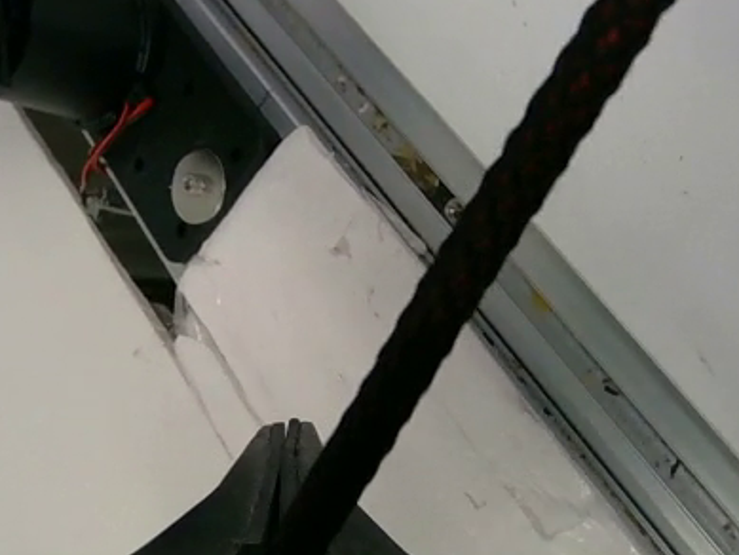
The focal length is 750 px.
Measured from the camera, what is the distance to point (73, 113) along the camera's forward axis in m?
0.312

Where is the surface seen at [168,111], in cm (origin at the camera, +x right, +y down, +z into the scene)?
(-8.3, -6.8, 31.1)

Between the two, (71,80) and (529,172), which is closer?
(529,172)

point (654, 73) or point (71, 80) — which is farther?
point (71, 80)

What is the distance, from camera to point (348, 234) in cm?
26.4

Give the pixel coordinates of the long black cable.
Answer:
[519,187]

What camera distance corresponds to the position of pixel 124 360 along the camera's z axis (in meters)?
0.341

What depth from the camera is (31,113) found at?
39.3cm

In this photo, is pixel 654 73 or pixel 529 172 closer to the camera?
pixel 529 172

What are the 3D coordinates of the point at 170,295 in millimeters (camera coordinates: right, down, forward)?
(-91, 8, 338)

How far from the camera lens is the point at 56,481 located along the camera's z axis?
0.365 metres

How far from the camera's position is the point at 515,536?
0.224 meters

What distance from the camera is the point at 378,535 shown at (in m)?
0.090

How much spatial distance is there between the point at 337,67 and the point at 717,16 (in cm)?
12.3

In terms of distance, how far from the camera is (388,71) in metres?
0.262

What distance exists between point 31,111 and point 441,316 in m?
0.381

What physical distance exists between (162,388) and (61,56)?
0.463ft

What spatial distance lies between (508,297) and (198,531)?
0.530 ft
